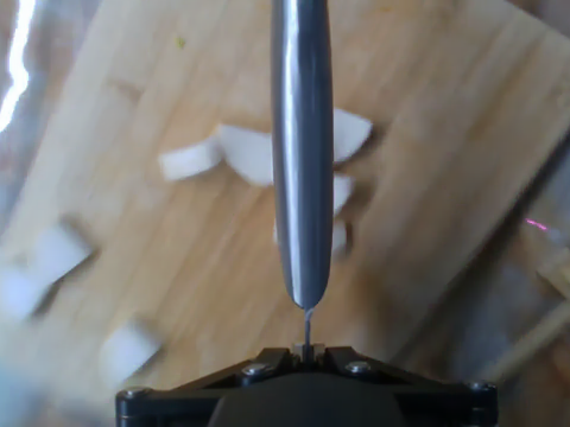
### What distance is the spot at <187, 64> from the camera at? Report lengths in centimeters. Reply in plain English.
The spot at <187, 64> has a depth from the camera of 28.2 centimeters.

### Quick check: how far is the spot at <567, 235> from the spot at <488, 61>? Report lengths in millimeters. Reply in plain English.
The 3D distance between the spot at <567, 235> and the spot at <488, 61> comes to 111 millimeters.

